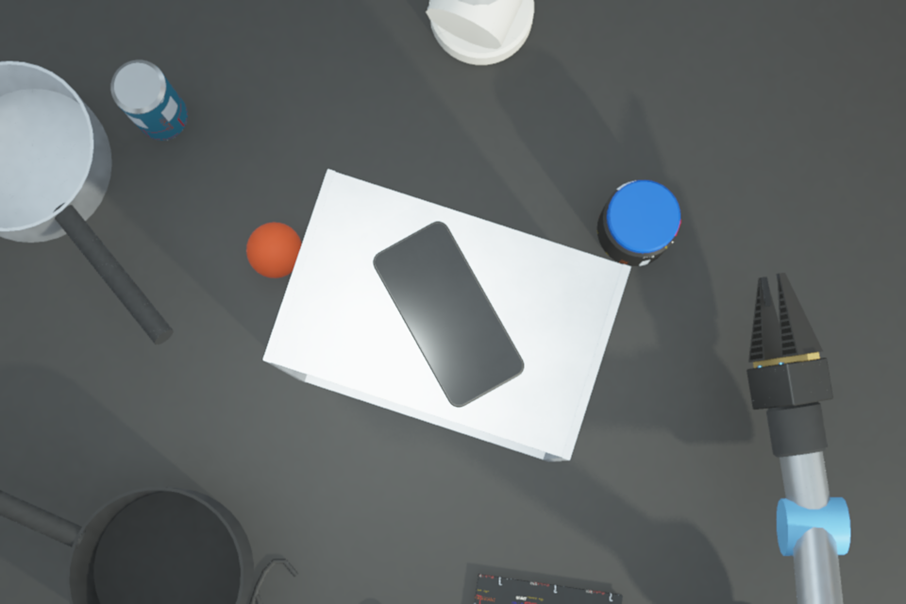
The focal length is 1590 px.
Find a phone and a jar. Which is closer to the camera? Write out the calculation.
Phone: pixel (448, 314), depth ≈ 132.3 cm
Jar: pixel (639, 223), depth ≈ 154.9 cm
Comparison: 132.3 < 154.9
Closer: phone
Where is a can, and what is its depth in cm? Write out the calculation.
Location: (149, 100)
Opposite edges: (130, 118), (168, 82)
Size in the image = √((168 - 130)² + (118 - 82)²) = 52 px
Physical size ≈ 5.1 cm
Depth = focal length × physical size / size in the image = 1590 × 5.1 / 52 = 155.9 cm
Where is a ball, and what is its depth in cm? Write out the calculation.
Location: (274, 249)
Opposite edges: (264, 274), (281, 224)
Size in the image = √((281 - 264)² + (274 - 224)²) = 53 px
Physical size ≈ 5.4 cm
Depth = focal length × physical size / size in the image = 1590 × 5.4 / 53 = 162.0 cm
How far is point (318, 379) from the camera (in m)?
1.624
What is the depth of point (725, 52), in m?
1.665
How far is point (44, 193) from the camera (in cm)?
164.7
